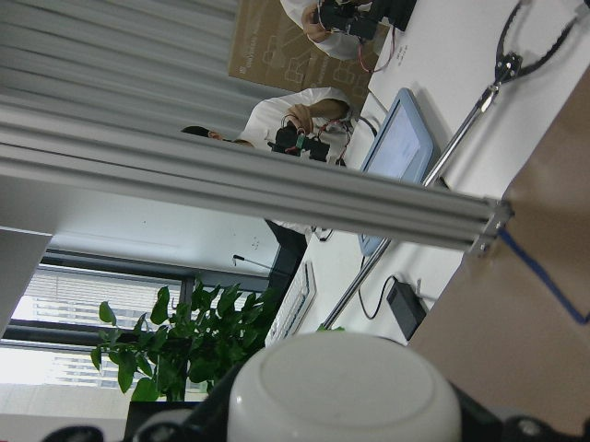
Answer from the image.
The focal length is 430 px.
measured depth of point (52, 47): 2900 mm.
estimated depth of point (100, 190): 384 mm.
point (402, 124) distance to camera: 832 mm.
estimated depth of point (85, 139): 362 mm.
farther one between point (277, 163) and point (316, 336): Point (277, 163).
